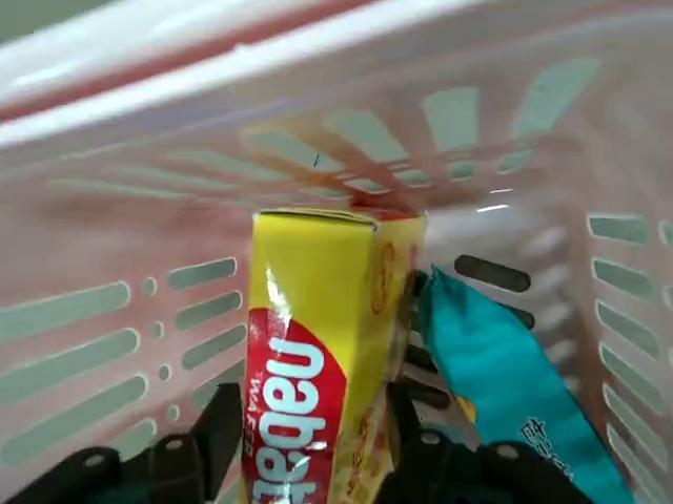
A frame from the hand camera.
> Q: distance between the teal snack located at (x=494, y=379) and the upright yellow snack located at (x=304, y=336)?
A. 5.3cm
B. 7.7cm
B.
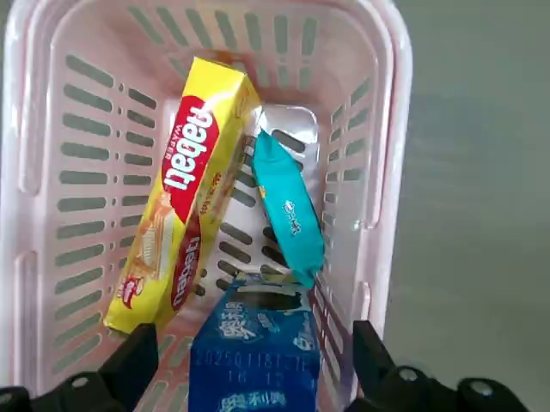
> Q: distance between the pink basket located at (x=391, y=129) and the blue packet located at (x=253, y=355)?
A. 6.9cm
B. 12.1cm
B.
